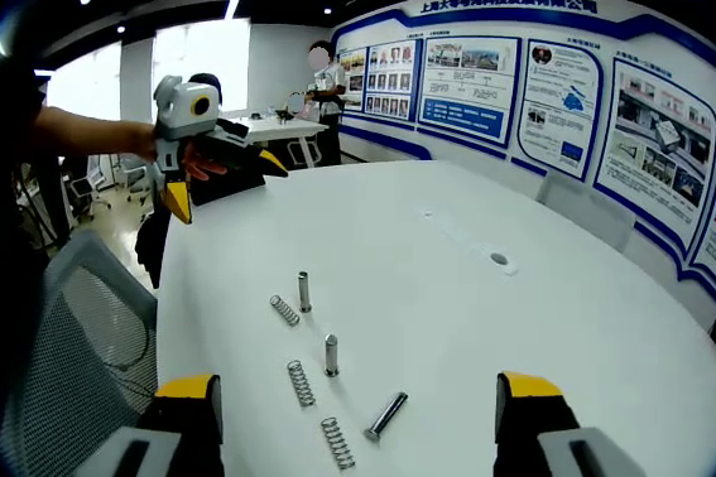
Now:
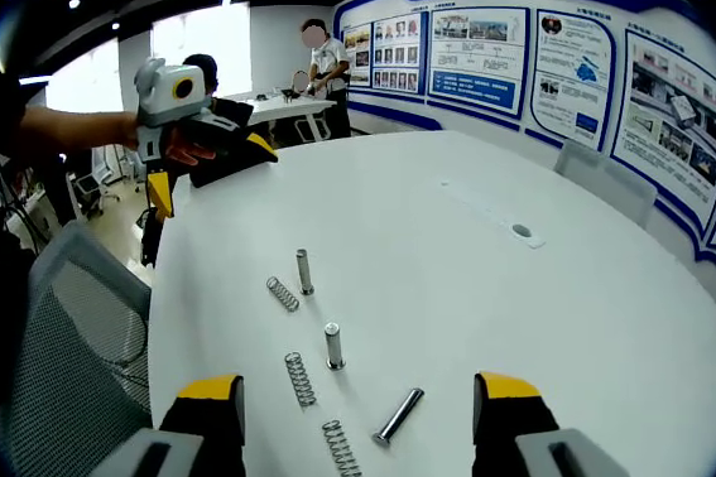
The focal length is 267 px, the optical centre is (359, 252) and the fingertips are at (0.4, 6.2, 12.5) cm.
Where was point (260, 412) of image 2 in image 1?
[264, 411]
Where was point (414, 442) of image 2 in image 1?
[400, 437]
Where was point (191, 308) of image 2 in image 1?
[195, 320]
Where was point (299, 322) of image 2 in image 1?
[300, 335]
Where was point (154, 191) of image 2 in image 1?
[174, 199]
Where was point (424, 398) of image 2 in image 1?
[408, 401]
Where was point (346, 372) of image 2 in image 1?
[340, 379]
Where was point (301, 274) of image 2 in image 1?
[301, 293]
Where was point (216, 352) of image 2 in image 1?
[223, 360]
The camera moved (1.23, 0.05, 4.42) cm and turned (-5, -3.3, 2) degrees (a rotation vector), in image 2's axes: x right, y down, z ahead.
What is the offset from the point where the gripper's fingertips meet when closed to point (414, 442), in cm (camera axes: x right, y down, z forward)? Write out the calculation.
Same point in image 1: (400, 437)
Lens distortion: large, but it mostly cancels out here
With the camera's turn undone = (400, 437) rotated by (5, 3.3, -2) degrees = (419, 404)
Parallax in y = 404 - 442 = -38 px
Pixels from centre = 404 - 252 = 152 px
Depth = (focal length · move down - pixels from centre · move ahead) / parallax = (267 · 0.05 - 152 · 4.42) / (-38) = (13.35 - 671.84) / (-38) = -658.49 / (-38) = 17.3 cm
Right of the camera ≈ 4.5 cm
Down from the camera ≈ 15.4 cm
Offset = (right, down, depth) - fingertips = (4.5, 15.4, 17.3) - (0.4, 6.2, 12.5) = (4.1, 9.2, 4.8) cm
Between the fingers? no
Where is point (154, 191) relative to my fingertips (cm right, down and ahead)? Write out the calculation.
Same point in image 1: (174, 199)
Lens distortion: too large to triangulate
Estimated depth ≈ 18.8 cm
Right of the camera ≈ -18.9 cm
Down from the camera ≈ -5.7 cm
Offset = (right, down, depth) - fingertips = (-18.9, -5.7, 18.8) - (0.4, 6.2, 12.5) = (-19.3, -11.9, 6.3) cm
Between the fingers? no
